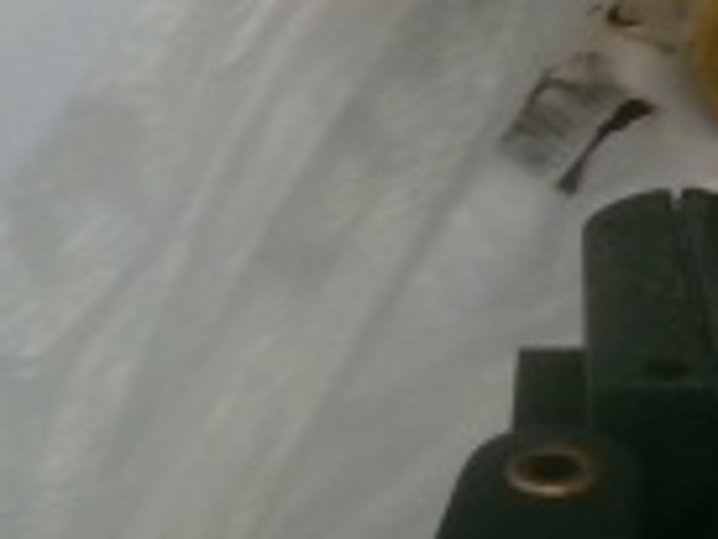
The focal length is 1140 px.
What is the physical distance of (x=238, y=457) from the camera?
0.18 metres

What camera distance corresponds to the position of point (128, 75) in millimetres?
219

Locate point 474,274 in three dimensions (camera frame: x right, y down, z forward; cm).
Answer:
(2.0, 0.1, 19.1)

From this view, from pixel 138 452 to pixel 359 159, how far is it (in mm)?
61

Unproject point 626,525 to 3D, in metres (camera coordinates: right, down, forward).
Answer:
(0.016, 0.015, 0.066)

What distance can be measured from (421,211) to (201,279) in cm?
3.8

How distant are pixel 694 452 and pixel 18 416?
131mm

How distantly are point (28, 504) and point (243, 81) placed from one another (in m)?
0.08

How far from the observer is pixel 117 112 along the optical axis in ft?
0.70

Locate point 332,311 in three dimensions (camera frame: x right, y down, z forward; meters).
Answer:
(-0.003, 0.007, 0.190)

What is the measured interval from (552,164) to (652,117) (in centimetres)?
2.1

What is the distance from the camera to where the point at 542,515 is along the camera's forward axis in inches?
2.68

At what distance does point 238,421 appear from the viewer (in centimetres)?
18.2

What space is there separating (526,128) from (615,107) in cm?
1.7

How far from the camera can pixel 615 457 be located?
0.07 metres

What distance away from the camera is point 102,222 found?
20.4 centimetres

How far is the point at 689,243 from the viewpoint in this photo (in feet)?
0.34

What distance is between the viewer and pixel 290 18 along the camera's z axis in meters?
0.22
